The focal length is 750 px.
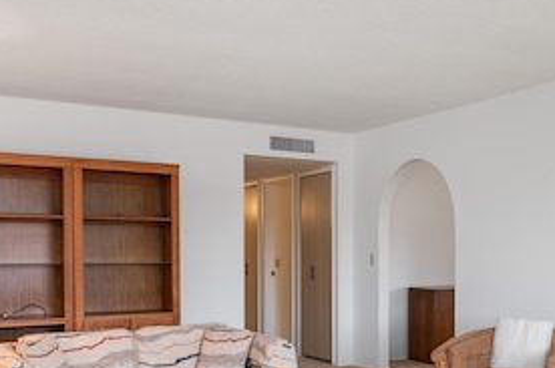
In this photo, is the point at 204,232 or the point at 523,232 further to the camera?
the point at 204,232

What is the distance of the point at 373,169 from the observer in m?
7.42

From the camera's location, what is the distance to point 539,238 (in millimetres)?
5325

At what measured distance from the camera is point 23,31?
446 cm

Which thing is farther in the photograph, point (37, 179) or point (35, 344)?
point (37, 179)

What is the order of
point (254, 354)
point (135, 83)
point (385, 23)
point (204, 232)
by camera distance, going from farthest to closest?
point (204, 232) → point (135, 83) → point (254, 354) → point (385, 23)

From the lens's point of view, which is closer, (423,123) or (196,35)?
(196,35)

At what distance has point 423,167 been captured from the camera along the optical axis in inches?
309

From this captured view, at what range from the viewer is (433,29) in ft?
13.5

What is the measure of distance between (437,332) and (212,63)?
387 cm

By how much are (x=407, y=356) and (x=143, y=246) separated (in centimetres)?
309

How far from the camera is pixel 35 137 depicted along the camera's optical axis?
21.1 feet

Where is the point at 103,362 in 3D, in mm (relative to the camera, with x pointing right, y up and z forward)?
(-1063, -1121, 4835)

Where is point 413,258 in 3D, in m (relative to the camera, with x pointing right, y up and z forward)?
(1.45, -0.79, 7.85)

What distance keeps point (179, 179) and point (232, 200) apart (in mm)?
552

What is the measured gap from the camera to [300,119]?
704cm

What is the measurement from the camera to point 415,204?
793 centimetres

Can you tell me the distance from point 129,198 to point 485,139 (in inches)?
119

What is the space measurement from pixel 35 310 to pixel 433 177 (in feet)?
13.7

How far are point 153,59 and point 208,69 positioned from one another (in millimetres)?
389

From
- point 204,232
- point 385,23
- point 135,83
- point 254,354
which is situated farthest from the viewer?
point 204,232

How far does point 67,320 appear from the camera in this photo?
5.90 meters

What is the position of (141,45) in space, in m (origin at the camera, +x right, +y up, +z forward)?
(-0.77, 0.80, 4.66)
